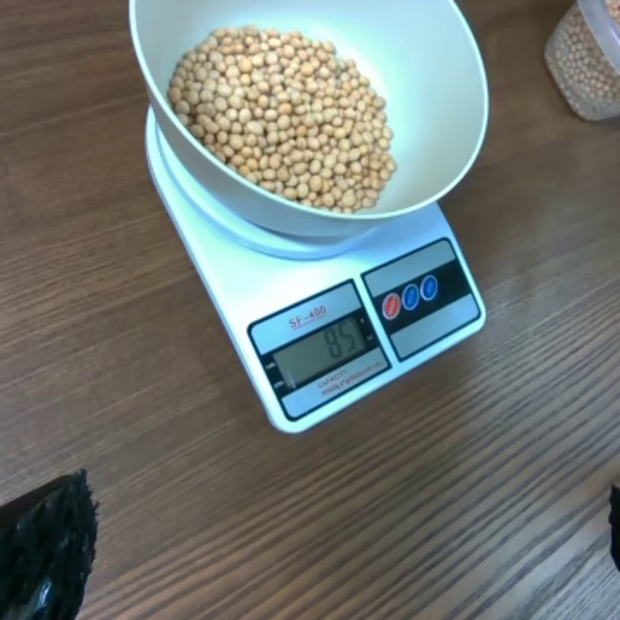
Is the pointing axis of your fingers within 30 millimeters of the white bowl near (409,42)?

Nope.

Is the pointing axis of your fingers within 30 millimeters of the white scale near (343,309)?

Nope.

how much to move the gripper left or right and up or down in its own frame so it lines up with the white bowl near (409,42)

It's 0.024 meters right and 0.070 meters up in the gripper's frame.

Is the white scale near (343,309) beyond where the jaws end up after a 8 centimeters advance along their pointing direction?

Yep.

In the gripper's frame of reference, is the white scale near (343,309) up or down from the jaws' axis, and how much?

The gripper should go 0.062 meters down.

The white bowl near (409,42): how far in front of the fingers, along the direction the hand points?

0.271 meters along the approach axis.

